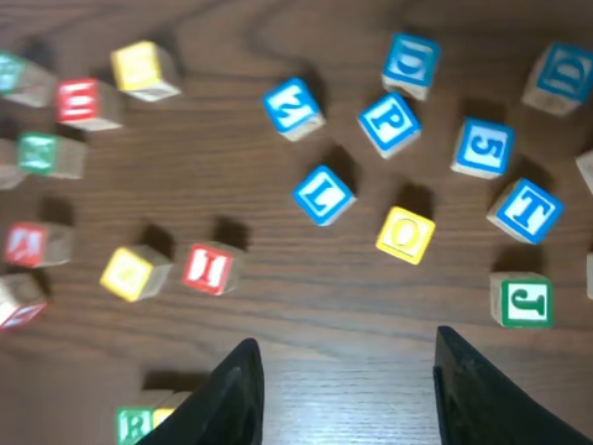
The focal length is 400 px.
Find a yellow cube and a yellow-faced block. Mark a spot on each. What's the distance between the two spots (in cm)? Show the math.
Yellow cube: at (407, 230), depth ≈ 25.6 cm
Yellow-faced block: at (126, 273), depth ≈ 28.7 cm
Offset across the image ≈ 19.9 cm
Depth offset = 28.7 − 25.6 = 3.1 cm
Total distance = √(offset across the image² + depth offset²) = √(19.9² + 3.1²) = 20.1 cm
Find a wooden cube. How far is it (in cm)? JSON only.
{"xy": [9, 303], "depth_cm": 30.1}
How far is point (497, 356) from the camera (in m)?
0.28
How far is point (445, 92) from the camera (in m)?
0.28
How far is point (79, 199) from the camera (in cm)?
32.7
